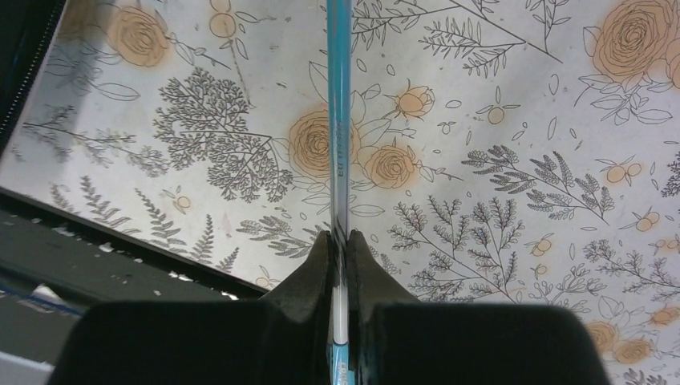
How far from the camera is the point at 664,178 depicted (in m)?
0.212

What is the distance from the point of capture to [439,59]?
0.588 feet

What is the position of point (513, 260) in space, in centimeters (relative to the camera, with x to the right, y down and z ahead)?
(11.5, 4.3, 23.4)

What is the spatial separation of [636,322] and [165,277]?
34.6 cm

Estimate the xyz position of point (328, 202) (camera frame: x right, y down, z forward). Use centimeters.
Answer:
(-0.9, 0.4, 21.1)

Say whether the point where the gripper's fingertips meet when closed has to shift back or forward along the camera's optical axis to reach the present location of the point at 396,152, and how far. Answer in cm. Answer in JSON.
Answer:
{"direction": "forward", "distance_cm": 5.0}

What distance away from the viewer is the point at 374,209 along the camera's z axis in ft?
0.702

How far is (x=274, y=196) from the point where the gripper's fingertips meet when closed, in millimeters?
73

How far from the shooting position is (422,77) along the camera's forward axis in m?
0.182

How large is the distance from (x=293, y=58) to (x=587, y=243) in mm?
222

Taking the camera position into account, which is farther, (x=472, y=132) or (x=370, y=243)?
(x=370, y=243)

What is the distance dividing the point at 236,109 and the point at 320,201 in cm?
7.1

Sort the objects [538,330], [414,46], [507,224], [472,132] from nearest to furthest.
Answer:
[538,330], [414,46], [472,132], [507,224]

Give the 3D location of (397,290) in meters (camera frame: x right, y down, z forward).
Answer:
(0.013, 0.023, 0.083)

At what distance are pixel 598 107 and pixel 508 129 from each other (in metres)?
0.051

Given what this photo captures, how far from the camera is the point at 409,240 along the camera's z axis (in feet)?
0.736

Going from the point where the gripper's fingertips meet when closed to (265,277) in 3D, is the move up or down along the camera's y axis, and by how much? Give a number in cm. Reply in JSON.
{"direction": "down", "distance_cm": 3.6}

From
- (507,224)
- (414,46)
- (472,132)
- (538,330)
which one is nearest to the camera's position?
(538,330)

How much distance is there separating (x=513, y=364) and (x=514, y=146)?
7.67 inches

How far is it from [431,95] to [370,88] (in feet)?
0.108

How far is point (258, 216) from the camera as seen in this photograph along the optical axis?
0.213 m

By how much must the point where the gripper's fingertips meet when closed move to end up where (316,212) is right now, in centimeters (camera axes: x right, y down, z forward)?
(-1.6, -0.9, 6.4)

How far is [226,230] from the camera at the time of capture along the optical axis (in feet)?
0.710

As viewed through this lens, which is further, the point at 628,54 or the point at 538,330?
the point at 628,54

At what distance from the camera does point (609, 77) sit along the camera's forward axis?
0.186 m

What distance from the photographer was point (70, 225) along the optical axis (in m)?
0.211

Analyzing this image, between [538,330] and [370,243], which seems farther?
[370,243]
